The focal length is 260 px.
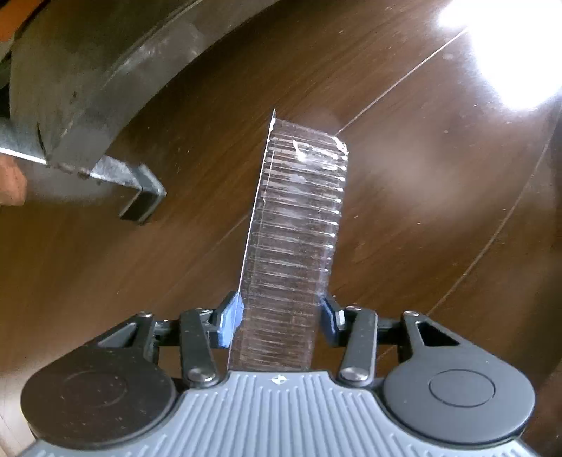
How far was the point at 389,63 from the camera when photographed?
0.173 metres

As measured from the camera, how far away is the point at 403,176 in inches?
7.18

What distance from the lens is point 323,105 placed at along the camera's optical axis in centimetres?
18.3

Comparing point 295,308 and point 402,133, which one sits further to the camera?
point 402,133

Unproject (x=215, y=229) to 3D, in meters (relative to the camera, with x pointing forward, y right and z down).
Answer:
(0.196, -0.046, -0.003)

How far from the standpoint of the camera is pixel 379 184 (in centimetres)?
18.5

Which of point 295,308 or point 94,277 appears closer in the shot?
point 295,308

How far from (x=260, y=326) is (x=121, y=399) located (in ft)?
0.289

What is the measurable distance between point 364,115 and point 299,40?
92 mm

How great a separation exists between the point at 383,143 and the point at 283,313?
0.145 m

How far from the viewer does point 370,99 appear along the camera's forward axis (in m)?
0.178

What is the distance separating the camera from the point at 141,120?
210 millimetres

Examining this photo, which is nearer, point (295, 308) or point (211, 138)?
point (295, 308)

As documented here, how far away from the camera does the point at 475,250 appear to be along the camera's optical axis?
175mm

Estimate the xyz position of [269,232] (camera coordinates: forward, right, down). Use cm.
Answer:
(12.8, -0.4, 0.0)

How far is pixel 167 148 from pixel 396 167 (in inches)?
7.41

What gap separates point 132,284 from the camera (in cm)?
20.7

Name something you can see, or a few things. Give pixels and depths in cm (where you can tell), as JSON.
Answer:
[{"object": "dark brown wood floor", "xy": [404, 217], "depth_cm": 18.3}, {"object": "clear ribbed plastic tray", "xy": [298, 224]}]
